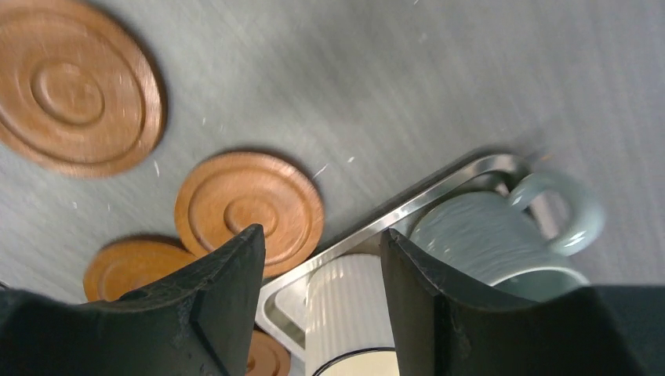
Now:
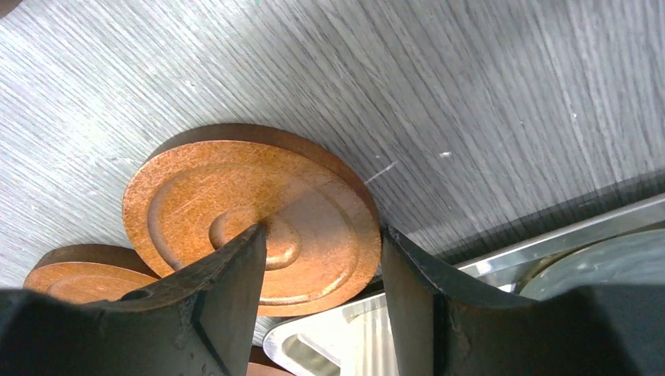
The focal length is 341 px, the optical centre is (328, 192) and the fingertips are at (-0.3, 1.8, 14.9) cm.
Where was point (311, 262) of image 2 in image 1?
[284, 231]
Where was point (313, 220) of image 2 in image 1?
[285, 202]
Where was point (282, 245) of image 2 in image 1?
[266, 218]
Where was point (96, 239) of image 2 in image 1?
[144, 228]
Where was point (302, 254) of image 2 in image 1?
[278, 225]
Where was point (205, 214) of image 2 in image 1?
[222, 202]
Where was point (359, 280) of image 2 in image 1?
[312, 241]
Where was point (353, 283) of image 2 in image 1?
[309, 244]
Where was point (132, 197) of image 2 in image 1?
[183, 190]
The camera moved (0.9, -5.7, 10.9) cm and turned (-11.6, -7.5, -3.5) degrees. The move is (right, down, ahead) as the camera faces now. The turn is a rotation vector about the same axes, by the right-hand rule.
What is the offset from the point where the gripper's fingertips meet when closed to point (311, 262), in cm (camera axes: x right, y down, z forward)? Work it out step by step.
Same point in image 1: (284, 231)
Lens distortion: small
Without the rotation = (284, 231) rotated by (11.6, 7.5, 3.5) degrees = (329, 160)
Disparity in y = 160 − 262 = -102 px
Pixels from centre = 160 − 192 = -32 px
Depth = (focal length × move down − pixels from centre × move ahead) ÷ disparity = (341 × (-5.7) − (-32) × 10.9) ÷ (-102) = (-1943.7 − (-348.8)) ÷ (-102) = -1594.9 ÷ (-102) = 15.6 cm
Right of the camera = (x − centre x) × depth ÷ focal length = (311 − 328) × 15.6 ÷ 341 = -0.8 cm
Down from the camera = (y − centre y) × depth ÷ focal length = (262 − 192) × 15.6 ÷ 341 = 3.2 cm
Offset = (right, down, depth) − fingertips = (-0.8, 3.2, 15.6) − (-0.3, 1.8, 14.9) = (-0.5, 1.4, 0.7) cm
Between the fingers? maybe
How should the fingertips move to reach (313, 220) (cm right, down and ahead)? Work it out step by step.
Same point in image 1: (285, 202)
Lens distortion: small
Without the rotation = (285, 202) rotated by (11.6, 7.5, 3.5) degrees = (331, 131)
Disparity in y = 131 − 220 = -89 px
Pixels from centre = 131 − 192 = -61 px
Depth = (focal length × move down − pixels from centre × move ahead) ÷ disparity = (341 × (-5.7) − (-61) × 10.9) ÷ (-89) = (-1943.7 − (-664.9)) ÷ (-89) = -1278.8 ÷ (-89) = 14.4 cm
Right of the camera = (x − centre x) × depth ÷ focal length = (313 − 328) × 14.4 ÷ 341 = -0.6 cm
Down from the camera = (y − centre y) × depth ÷ focal length = (220 − 192) × 14.4 ÷ 341 = 1.2 cm
Offset = (right, down, depth) − fingertips = (-0.6, 1.2, 14.4) − (-0.3, 1.8, 14.9) = (-0.3, -0.6, -0.5) cm
Between the fingers? yes
